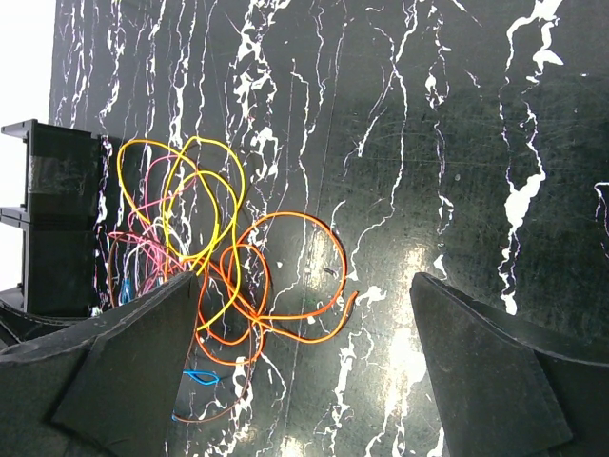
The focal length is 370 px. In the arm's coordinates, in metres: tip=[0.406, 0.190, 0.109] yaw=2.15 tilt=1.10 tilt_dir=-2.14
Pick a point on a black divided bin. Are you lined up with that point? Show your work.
Black divided bin: pixel (55, 218)
Where the gripper would land if lowered vertically: (405, 273)
Offset right in the image ≈ -0.418 m
Offset up in the image ≈ 0.061 m
Image right, in the arm's axes = (cos(yaw), sin(yaw)) = (cos(2.15), sin(2.15)) = (-0.547, 0.837)
Image up, in the arm's axes = (-sin(yaw), cos(yaw)) = (-0.837, -0.547)
Move = offset right × image right + offset up × image up = -0.418 × (-0.547, 0.837) + 0.061 × (-0.837, -0.547) = (0.178, -0.383) m
Target = tip + move = (0.406, 0.190) + (0.178, -0.383) = (0.584, -0.193) m
Distance to move = √(0.178² + (-0.383)²) = 0.422 m
Lined up (within 0.02 m)? 0.422 ≥ 0.02, so no
